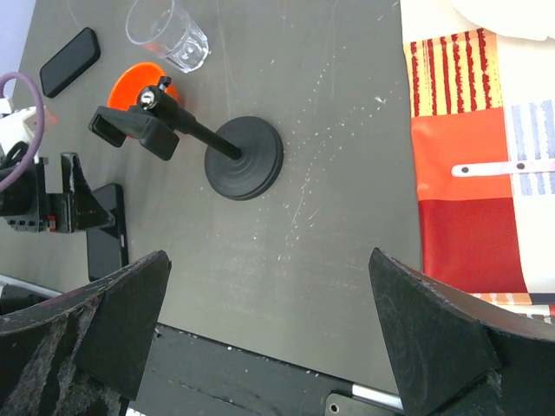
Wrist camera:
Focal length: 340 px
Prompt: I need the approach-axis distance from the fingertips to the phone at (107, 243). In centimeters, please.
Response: 21.4

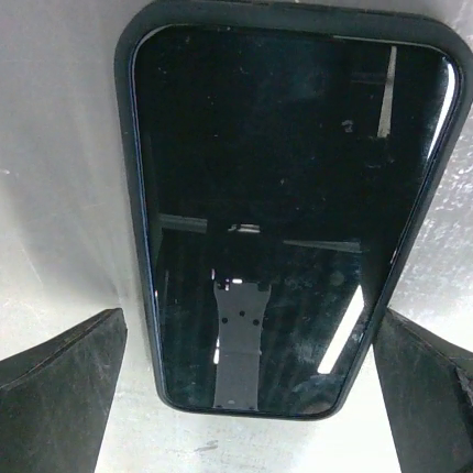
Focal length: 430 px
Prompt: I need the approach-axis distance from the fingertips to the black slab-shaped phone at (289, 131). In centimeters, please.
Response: 0.7

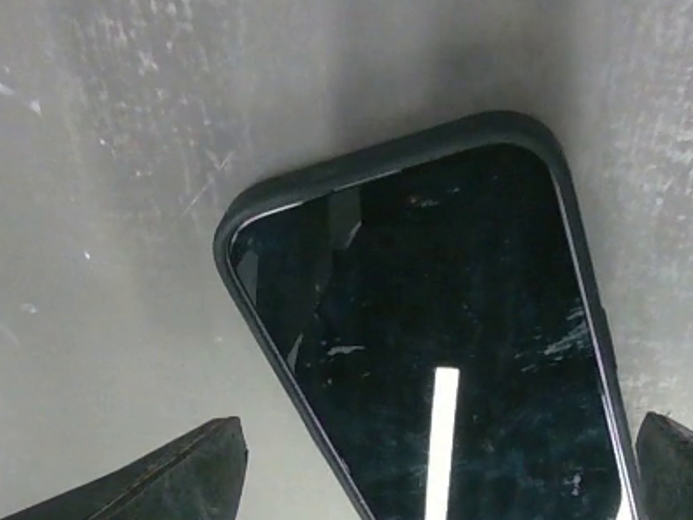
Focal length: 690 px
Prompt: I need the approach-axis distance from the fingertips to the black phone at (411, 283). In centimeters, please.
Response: 2.3

